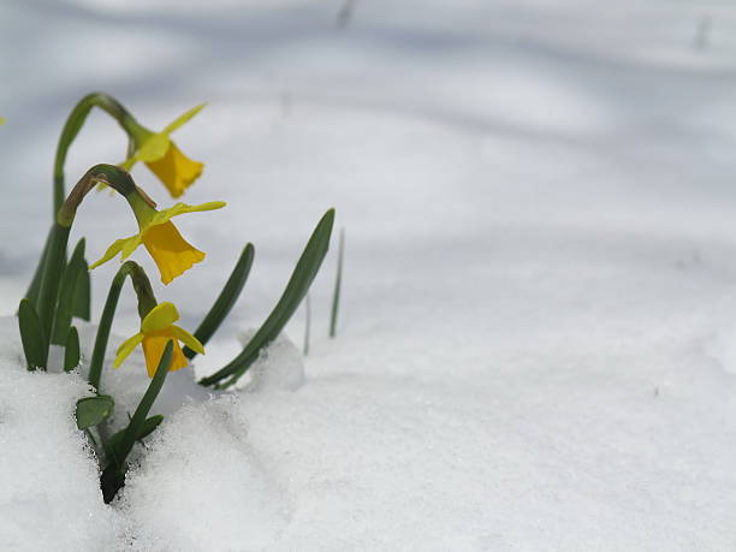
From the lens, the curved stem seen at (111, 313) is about 59.6 cm away.
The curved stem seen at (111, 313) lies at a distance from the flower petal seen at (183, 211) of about 5.7 cm.
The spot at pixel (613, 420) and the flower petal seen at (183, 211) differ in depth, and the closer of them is the flower petal seen at (183, 211).
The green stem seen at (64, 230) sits 60.6 cm from the camera.
